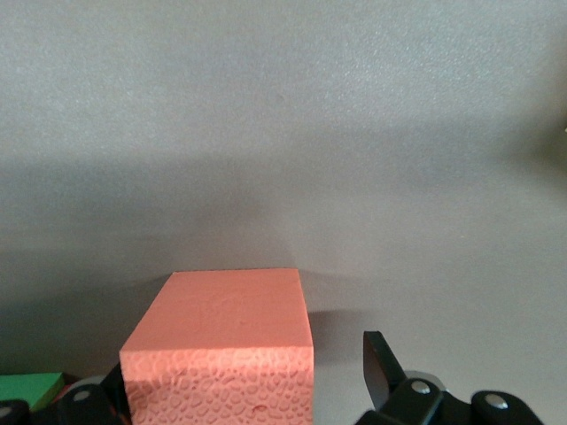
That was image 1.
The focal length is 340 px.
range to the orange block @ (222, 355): 0.103 m
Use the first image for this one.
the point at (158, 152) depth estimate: 0.146 m
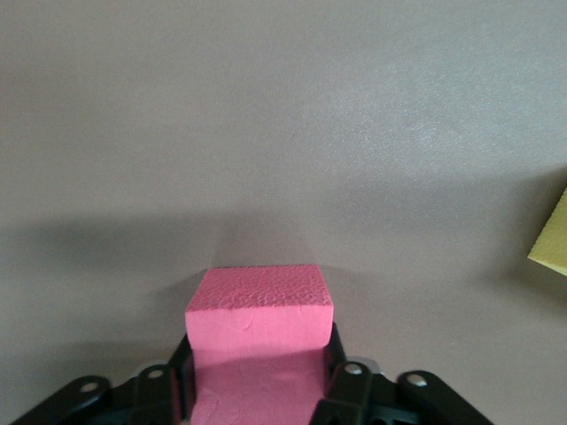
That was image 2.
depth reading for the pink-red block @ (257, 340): 0.129 m
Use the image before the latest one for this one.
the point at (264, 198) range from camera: 0.152 m
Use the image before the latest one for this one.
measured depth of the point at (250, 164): 0.148 m
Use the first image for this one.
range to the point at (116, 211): 0.152 m
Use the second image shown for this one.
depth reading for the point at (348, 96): 0.178 m
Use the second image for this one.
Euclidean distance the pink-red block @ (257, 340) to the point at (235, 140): 0.102 m
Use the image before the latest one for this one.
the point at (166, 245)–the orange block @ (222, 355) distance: 0.069 m
